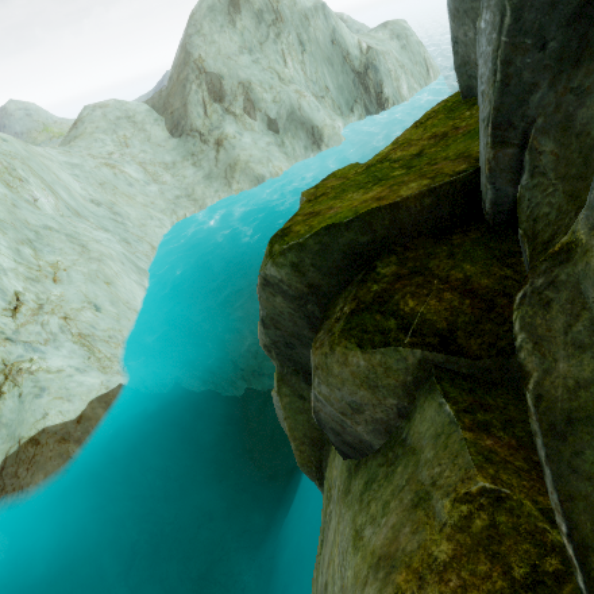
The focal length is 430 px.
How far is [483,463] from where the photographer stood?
3339mm

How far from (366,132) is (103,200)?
75.4ft

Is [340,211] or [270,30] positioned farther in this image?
[270,30]

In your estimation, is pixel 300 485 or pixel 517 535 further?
pixel 300 485

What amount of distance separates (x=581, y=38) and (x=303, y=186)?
26.8m

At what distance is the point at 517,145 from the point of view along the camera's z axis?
4473mm

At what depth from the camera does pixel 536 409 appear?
2498mm

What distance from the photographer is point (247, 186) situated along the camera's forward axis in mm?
28850

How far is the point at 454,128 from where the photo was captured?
744 centimetres

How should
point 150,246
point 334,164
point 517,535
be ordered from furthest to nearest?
point 334,164, point 150,246, point 517,535

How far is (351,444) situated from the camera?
18.0ft

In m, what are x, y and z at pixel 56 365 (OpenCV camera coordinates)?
(-8.17, 2.27, 14.23)

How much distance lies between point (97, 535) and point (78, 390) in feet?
13.9

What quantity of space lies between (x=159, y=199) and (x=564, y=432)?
2829 cm

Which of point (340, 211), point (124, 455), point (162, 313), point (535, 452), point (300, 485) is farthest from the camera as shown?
point (162, 313)

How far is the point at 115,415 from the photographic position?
14.0 m

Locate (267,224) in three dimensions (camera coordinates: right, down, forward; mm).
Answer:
(-2042, -4967, 28914)

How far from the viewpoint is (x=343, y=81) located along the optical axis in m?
36.2

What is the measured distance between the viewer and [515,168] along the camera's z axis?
4.60 meters

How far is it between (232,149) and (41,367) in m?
20.8

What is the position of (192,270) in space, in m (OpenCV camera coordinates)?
(-6.24, -1.62, 25.09)

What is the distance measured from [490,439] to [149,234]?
2412 centimetres

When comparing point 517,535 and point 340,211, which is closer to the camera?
point 517,535
